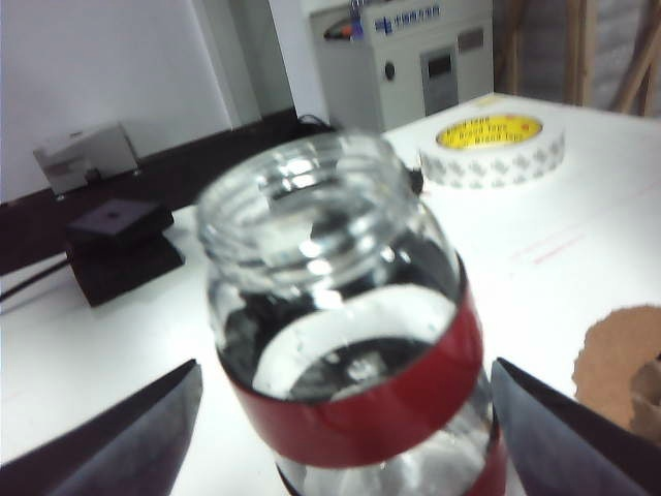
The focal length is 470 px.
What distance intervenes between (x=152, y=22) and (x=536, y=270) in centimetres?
339.0

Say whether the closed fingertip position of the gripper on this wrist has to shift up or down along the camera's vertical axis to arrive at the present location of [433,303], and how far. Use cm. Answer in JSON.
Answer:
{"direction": "up", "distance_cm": 2.6}

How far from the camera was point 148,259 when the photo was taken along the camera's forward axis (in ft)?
1.13

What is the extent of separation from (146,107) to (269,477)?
3.43 m

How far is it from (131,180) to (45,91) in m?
0.73

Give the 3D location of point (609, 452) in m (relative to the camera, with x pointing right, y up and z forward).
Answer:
(0.039, -0.029, 0.067)

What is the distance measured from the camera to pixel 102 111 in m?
3.09

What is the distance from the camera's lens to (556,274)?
25.6cm

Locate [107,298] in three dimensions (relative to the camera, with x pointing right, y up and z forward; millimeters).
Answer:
(-160, -36, 330)

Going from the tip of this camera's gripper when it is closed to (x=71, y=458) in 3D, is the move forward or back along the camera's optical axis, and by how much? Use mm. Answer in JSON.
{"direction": "back", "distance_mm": 26}

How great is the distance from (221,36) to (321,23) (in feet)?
6.03

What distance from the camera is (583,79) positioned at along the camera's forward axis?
1.53 metres

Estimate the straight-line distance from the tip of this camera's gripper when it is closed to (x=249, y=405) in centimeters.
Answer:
1.0

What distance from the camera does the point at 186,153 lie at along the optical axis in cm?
328.6

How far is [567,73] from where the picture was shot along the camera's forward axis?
156.4 cm

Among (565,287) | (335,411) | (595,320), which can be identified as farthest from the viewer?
(565,287)

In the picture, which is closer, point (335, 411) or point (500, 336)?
point (335, 411)

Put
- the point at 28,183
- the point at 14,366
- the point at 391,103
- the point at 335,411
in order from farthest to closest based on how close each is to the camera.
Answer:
1. the point at 28,183
2. the point at 391,103
3. the point at 14,366
4. the point at 335,411

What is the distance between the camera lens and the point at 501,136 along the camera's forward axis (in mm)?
426

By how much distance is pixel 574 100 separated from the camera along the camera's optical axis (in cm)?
158.2

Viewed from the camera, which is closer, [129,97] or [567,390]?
[567,390]

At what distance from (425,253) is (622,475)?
4.6cm

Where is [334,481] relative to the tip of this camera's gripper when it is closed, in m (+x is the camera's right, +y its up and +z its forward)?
(0.008, -0.013, 0.006)

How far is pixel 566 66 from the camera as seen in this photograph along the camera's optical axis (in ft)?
5.11

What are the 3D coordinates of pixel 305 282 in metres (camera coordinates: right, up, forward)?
(-0.006, -0.007, 0.086)

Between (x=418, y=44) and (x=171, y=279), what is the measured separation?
1319mm

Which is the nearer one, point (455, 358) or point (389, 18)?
point (455, 358)
